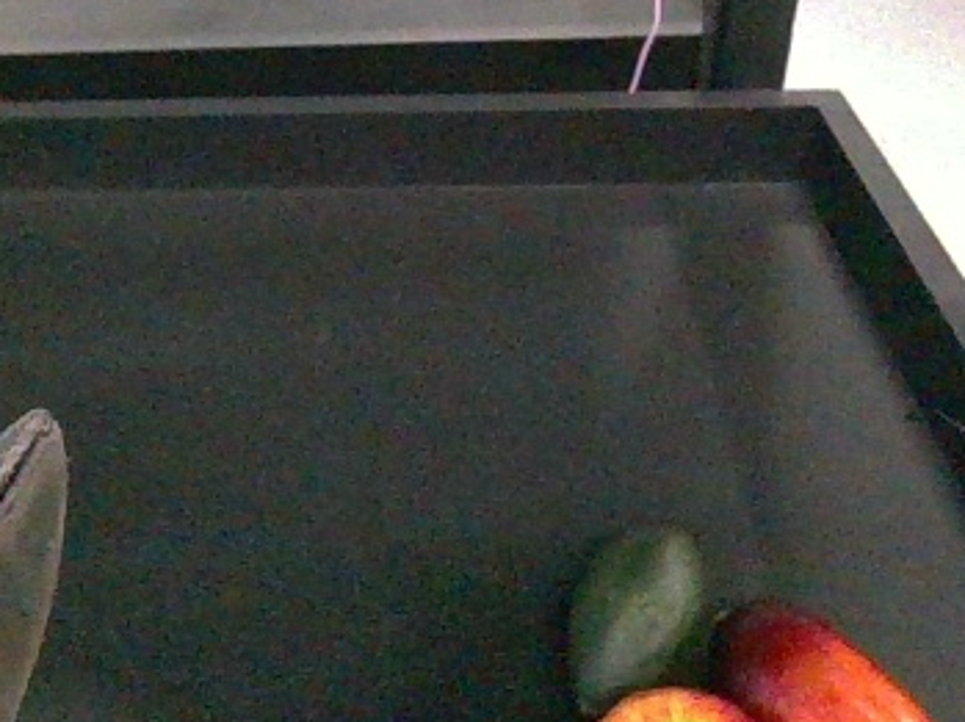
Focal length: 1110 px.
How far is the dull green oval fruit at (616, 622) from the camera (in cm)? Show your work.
True size ≈ 5.8 cm
Opposite edges: (570, 622), (698, 622)
Size in pixels = 698 − 570 = 128 px
Distance from the camera = focal length × true size ÷ size in pixels = 1110 × 5.8 ÷ 128 = 50.3 cm
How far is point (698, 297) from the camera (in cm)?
75.9
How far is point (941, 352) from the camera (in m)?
0.634
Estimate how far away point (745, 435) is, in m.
0.650
